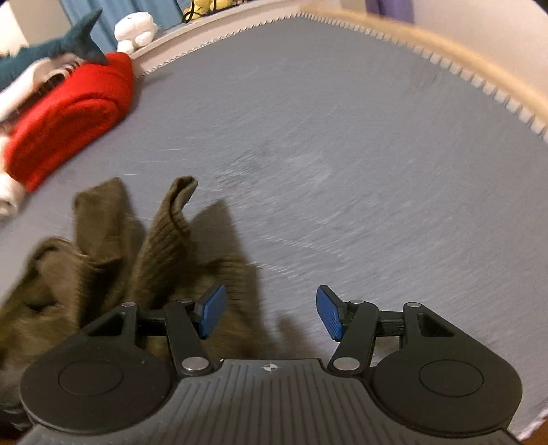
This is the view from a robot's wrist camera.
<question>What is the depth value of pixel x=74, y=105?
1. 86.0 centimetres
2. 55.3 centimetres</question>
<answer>2</answer>
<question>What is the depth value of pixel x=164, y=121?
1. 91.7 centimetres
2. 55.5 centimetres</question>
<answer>2</answer>
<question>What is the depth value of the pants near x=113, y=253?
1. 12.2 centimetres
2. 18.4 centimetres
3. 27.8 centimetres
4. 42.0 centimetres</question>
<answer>3</answer>
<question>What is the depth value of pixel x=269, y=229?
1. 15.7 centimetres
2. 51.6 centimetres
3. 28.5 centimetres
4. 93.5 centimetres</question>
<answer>3</answer>
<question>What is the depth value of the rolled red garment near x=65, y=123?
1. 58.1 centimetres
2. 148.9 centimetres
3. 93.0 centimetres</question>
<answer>1</answer>
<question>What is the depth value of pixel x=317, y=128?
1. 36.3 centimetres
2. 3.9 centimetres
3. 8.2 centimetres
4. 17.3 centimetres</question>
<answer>1</answer>
